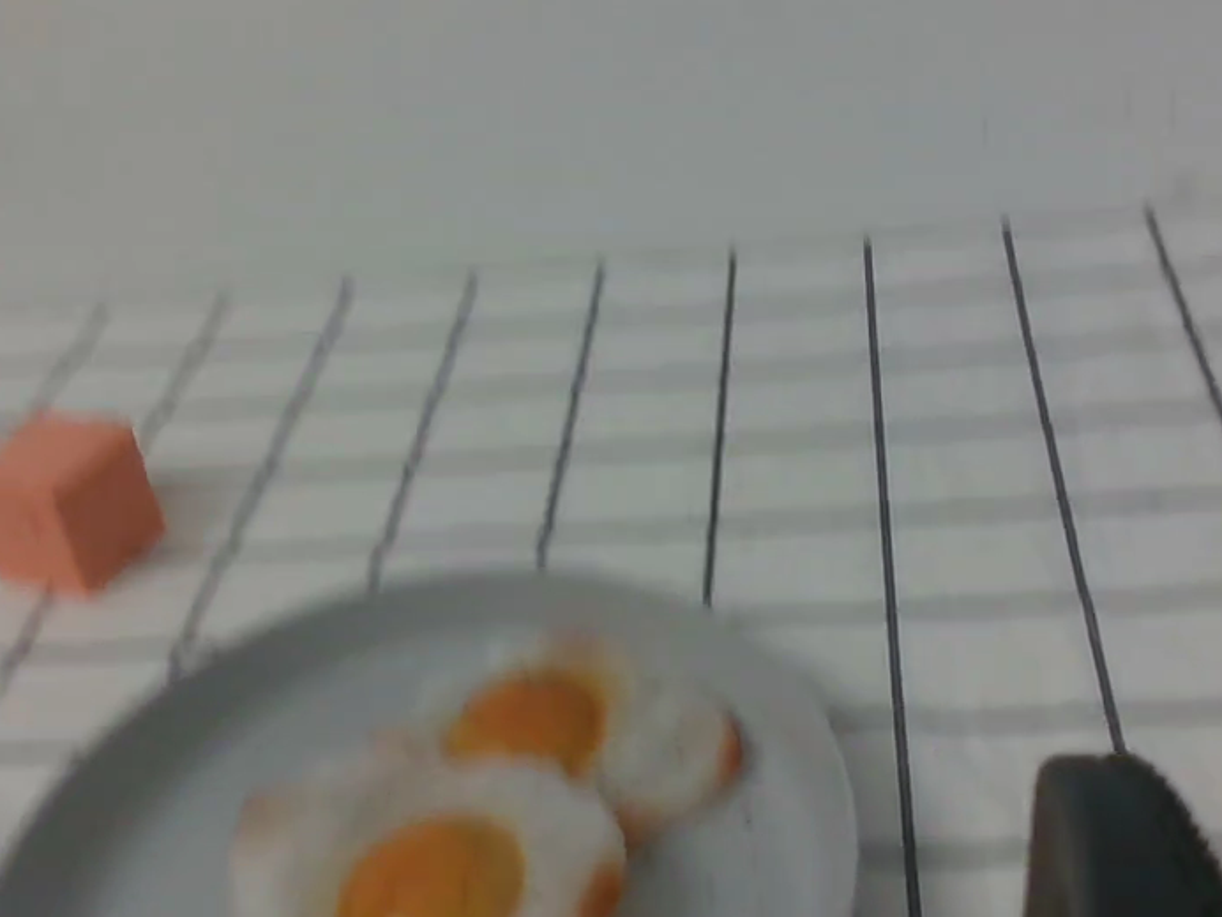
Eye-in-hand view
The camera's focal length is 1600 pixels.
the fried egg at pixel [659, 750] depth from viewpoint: 37 cm
